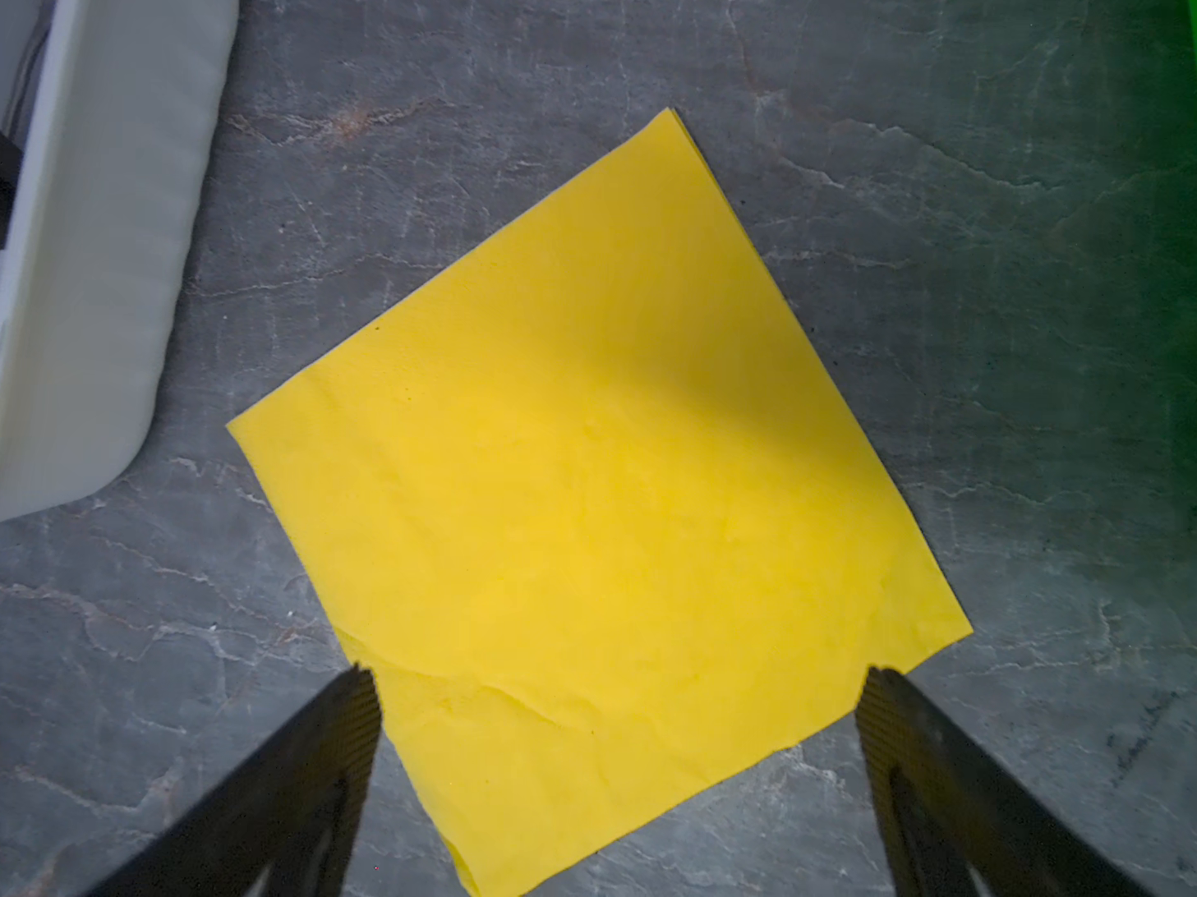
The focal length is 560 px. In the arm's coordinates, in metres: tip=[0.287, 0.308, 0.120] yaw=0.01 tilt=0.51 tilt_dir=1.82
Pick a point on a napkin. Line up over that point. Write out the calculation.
Napkin: at (587, 466)
Spot straight below the gripper: (647, 545)
Gap right in the picture ≈ -0.021 m
Gap up in the picture ≈ 0.026 m
Picture right, in the arm's axes = (cos(yaw), sin(yaw)) = (cos(0.01), sin(0.01)) = (1.000, 0.010)
Picture up, in the arm's axes = (-sin(yaw), cos(yaw)) = (-0.010, 1.000)
Move = gap right · picture right + gap up · picture up = -0.021 · (1.000, 0.010) + 0.026 · (-0.010, 1.000) = (-0.021, 0.026) m
Goal = tip + move = (0.287, 0.308) + (-0.021, 0.026) = (0.266, 0.334) m
Distance to move = √((-0.021)² + 0.026²) = 0.033 m
Already lined up (within 0.02 m)? 0.033 ≥ 0.02, so no
